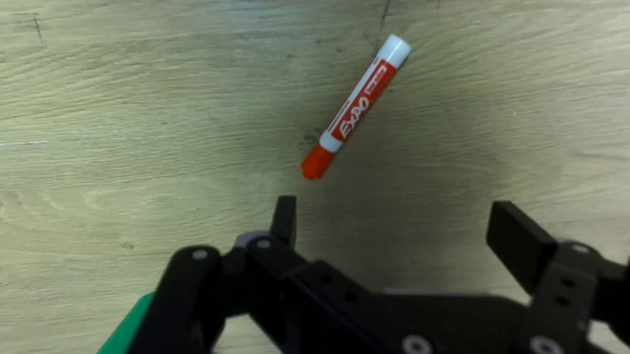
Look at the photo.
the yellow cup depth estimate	no yellow cup in view
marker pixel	(357,110)
